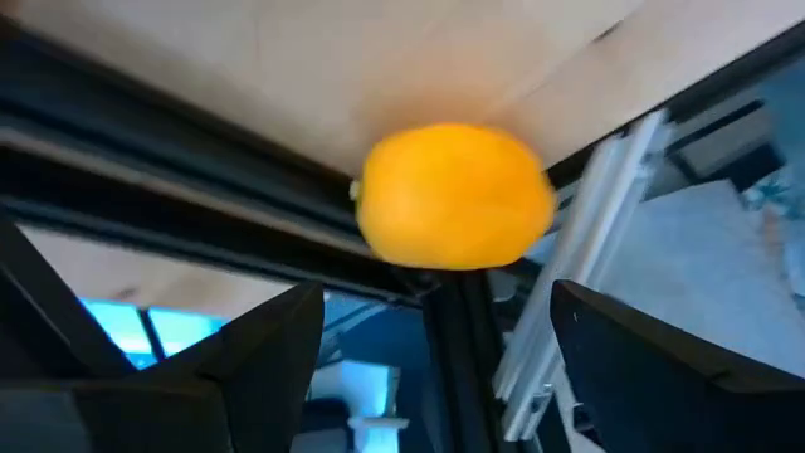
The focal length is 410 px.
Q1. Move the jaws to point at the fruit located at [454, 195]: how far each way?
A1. right 7 mm, up 18 mm

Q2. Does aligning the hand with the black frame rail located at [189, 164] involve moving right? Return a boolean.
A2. false

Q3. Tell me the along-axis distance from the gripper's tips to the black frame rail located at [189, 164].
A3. 48 mm

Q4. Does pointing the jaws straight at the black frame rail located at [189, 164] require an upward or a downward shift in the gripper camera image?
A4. up

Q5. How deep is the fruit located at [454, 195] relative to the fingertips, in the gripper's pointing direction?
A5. 42 mm

